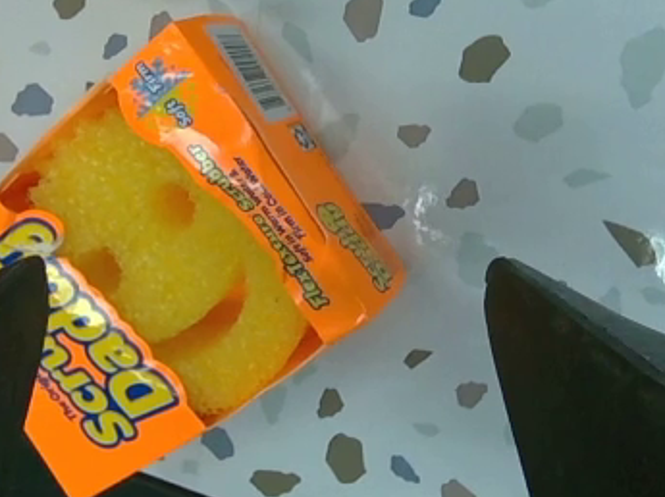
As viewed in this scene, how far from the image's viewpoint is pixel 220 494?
29.4cm

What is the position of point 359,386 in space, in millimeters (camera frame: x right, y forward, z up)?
(9, 267, -47)

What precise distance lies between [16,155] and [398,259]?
0.494ft

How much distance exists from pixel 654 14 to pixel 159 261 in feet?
0.52

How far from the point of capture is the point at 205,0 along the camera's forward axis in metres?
0.24

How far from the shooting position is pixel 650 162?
224 mm

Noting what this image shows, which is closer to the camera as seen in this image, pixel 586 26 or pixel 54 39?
pixel 586 26

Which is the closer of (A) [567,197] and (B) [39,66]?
(A) [567,197]

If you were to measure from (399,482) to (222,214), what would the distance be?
0.12 m

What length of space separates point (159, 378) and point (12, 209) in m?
0.07

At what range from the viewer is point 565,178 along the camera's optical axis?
9.08 inches

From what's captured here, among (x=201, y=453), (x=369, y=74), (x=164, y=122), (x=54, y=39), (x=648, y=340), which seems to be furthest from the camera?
(x=201, y=453)

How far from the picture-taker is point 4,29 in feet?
0.88

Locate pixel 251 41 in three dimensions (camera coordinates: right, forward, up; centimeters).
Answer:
(-2.6, 24.1, 6.7)

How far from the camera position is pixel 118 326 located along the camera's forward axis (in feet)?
0.78

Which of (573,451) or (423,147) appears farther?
(423,147)

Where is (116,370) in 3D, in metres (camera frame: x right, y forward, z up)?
(-0.069, 0.242, -0.039)

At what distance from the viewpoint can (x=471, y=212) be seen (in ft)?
0.79

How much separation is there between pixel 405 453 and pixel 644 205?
4.48 inches

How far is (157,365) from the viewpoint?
0.24 metres

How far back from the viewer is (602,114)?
22.3 cm

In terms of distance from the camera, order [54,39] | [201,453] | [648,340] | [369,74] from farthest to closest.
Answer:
[201,453], [54,39], [369,74], [648,340]

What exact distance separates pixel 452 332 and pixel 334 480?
7.2 cm
